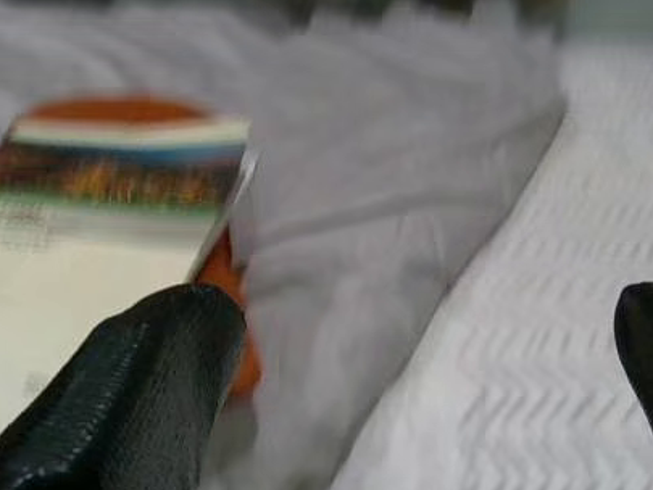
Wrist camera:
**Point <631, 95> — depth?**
Close to 90.9 centimetres.

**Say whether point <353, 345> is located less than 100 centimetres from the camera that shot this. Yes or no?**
yes

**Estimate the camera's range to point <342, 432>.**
Somewhere near 43.4 centimetres.

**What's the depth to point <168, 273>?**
Point <168, 273> sits about 39.2 centimetres away.

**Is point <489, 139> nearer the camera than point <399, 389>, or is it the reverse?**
Going with point <399, 389>.

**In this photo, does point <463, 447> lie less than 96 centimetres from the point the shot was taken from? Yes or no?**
yes

